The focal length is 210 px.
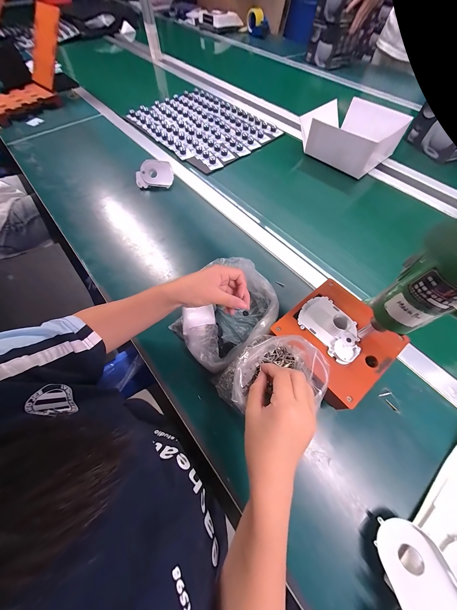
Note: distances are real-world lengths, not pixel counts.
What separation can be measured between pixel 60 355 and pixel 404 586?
48.6 centimetres

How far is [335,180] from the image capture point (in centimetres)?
66.9

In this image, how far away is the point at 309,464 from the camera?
312mm

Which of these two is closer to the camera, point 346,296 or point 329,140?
point 346,296

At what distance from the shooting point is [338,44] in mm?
882

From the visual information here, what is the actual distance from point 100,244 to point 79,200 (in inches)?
7.67

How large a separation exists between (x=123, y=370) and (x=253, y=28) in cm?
179.5

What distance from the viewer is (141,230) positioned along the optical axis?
0.530m

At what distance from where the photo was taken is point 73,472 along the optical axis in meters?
0.180

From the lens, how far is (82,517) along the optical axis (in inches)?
6.59

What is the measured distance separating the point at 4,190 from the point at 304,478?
3.982ft

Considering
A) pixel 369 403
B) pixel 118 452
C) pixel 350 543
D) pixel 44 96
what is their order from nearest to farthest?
1. pixel 118 452
2. pixel 350 543
3. pixel 369 403
4. pixel 44 96

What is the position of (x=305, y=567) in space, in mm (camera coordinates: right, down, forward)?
(95, 325, 265)

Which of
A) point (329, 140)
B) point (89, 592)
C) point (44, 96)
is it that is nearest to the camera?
point (89, 592)

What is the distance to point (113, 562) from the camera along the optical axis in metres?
0.158

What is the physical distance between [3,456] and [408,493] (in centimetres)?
45.7

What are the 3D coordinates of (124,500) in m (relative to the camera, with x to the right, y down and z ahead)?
(-0.092, 0.174, 0.190)

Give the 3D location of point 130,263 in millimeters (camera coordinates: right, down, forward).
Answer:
(-224, -94, 489)

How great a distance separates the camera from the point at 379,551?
0.255 metres

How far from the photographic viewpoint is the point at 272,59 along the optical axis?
136.3 cm

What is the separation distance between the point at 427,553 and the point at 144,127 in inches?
45.16

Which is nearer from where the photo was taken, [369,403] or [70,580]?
[70,580]

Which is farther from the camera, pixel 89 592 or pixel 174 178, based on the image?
pixel 174 178
